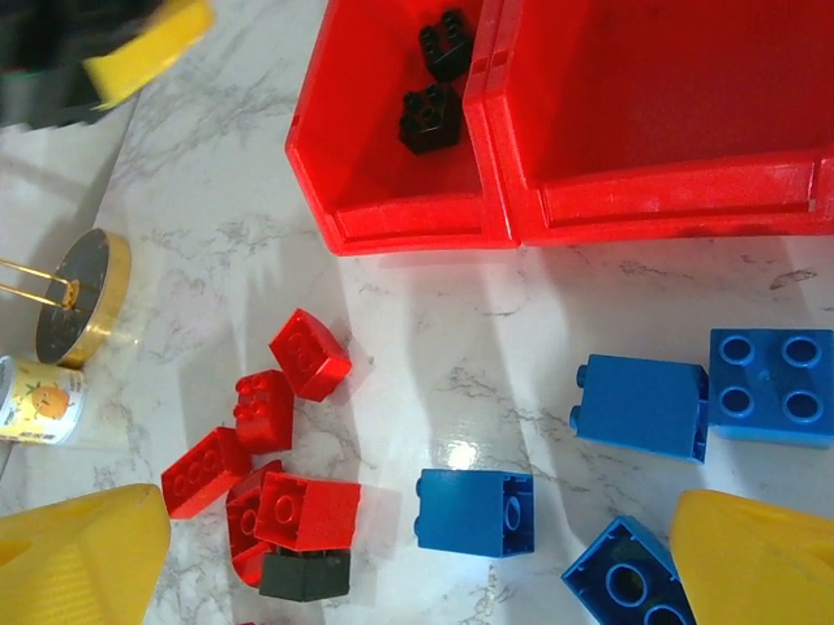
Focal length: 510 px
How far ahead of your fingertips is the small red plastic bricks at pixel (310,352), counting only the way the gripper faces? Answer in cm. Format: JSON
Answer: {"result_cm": 19.1}
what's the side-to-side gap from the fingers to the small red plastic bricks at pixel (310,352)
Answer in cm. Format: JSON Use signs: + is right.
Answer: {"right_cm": -6.4}
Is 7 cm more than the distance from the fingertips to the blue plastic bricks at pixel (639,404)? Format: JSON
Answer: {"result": false}
